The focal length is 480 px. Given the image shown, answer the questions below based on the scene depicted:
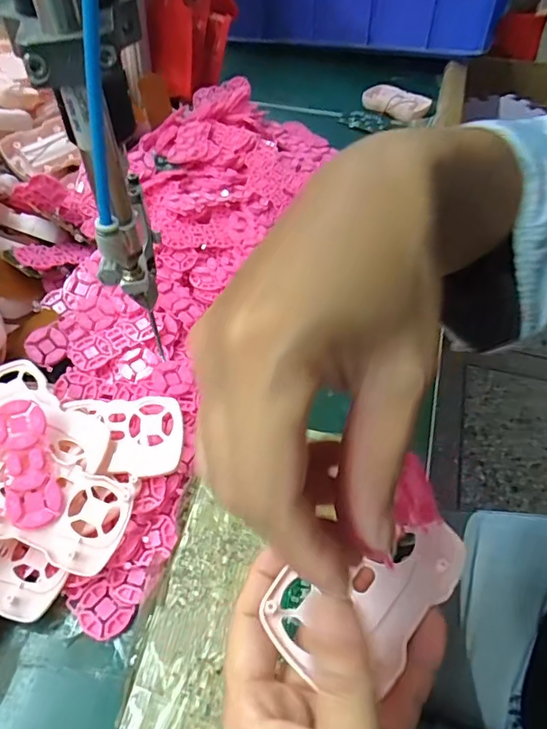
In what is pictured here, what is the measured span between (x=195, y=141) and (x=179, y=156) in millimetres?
29

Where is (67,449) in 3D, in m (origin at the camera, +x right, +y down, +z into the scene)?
(-0.133, 0.055, 0.295)

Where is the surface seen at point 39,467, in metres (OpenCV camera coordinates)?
(-0.140, 0.062, 0.272)

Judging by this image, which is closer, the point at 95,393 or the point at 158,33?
the point at 95,393

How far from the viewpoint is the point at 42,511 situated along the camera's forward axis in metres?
0.267

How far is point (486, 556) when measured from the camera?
0.396 meters

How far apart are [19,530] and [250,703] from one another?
0.556ft

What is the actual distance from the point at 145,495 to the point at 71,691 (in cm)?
11.0

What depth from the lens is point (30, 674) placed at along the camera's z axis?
248mm

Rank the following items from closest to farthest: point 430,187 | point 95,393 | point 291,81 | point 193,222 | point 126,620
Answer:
1. point 430,187
2. point 126,620
3. point 95,393
4. point 193,222
5. point 291,81

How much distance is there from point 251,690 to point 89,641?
14.1 cm

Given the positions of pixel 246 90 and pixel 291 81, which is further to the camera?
pixel 291 81

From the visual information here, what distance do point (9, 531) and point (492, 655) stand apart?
0.347m

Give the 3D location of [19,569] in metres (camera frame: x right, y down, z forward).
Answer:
(-0.150, 0.120, 0.266)

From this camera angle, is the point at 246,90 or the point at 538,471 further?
the point at 538,471

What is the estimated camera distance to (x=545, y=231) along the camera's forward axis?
22.5 cm

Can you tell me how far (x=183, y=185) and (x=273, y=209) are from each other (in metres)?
0.097

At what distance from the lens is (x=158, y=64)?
61.6cm

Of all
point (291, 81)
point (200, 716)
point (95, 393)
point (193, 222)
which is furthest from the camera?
point (291, 81)

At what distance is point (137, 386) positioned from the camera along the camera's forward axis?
359 mm

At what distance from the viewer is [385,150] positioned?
0.512ft

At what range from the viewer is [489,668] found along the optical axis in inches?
14.22

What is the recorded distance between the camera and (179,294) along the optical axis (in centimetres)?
41.4
